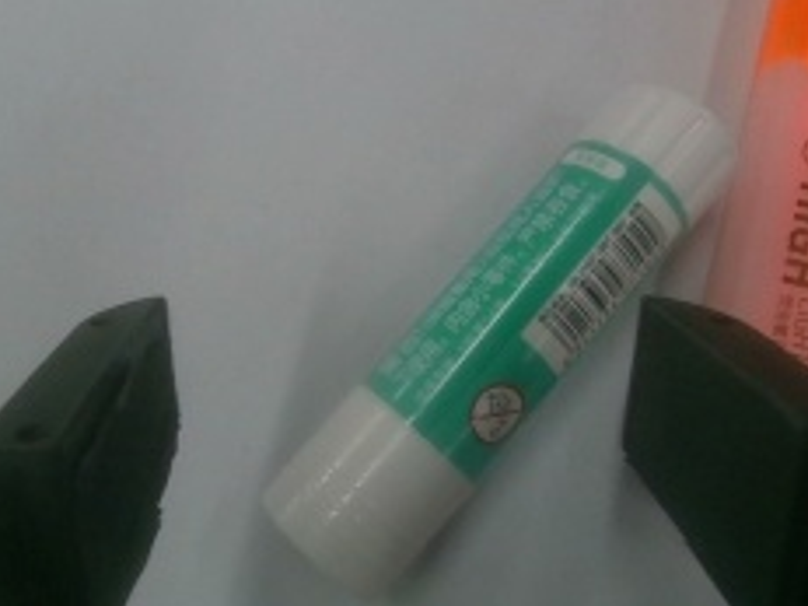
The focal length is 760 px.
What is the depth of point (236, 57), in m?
0.17
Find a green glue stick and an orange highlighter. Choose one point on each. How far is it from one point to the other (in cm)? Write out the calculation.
Green glue stick: at (372, 485), depth ≈ 11.7 cm
Orange highlighter: at (795, 271), depth ≈ 12.4 cm
Difference in the image plane ≈ 7.8 cm
Depth difference = 12.4 - 11.7 = 0.7 cm
Total distance = √(difference in the image plane² + depth difference²) = √(7.8² + 0.7²) = 7.8 cm
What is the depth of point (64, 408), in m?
0.07
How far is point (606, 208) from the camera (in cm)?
12.2
